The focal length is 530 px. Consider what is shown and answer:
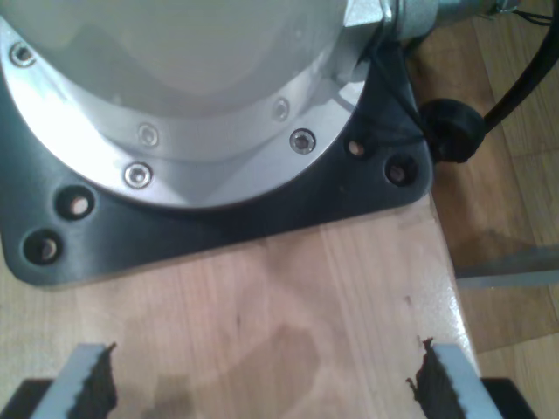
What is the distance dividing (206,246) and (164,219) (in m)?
0.018

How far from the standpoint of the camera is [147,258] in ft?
0.582

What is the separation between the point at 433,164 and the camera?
195 millimetres

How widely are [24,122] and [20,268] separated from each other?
4.8 cm

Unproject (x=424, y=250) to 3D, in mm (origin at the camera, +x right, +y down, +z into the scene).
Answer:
(52, 13, 192)

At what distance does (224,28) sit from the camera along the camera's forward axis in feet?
0.241

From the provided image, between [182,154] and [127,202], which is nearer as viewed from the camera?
[182,154]

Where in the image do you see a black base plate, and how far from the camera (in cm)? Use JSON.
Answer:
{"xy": [219, 214], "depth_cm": 16.7}

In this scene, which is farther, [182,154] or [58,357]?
[58,357]

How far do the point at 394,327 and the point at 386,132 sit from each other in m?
0.069

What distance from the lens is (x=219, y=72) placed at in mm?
86

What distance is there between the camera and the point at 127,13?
2.64 inches

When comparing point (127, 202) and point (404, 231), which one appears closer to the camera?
point (127, 202)

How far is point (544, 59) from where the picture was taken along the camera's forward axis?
0.260m

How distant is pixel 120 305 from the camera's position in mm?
178

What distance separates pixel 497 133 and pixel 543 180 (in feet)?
0.402

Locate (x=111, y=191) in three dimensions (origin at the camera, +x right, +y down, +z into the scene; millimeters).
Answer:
(-52, -7, 165)

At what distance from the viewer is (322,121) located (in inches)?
5.99
